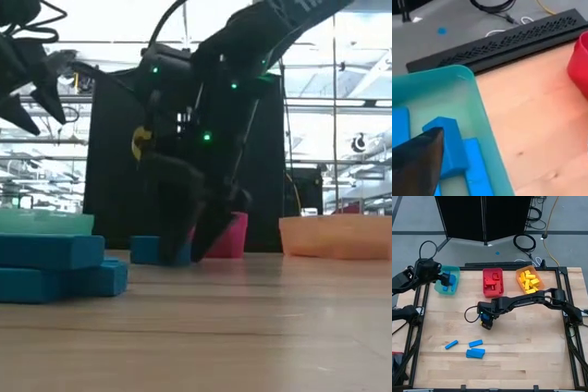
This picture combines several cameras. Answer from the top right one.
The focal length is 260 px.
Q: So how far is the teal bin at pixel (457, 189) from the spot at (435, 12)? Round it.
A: 56 in
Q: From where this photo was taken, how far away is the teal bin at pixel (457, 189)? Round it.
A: 11 in
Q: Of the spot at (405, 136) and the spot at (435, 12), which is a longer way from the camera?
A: the spot at (435, 12)
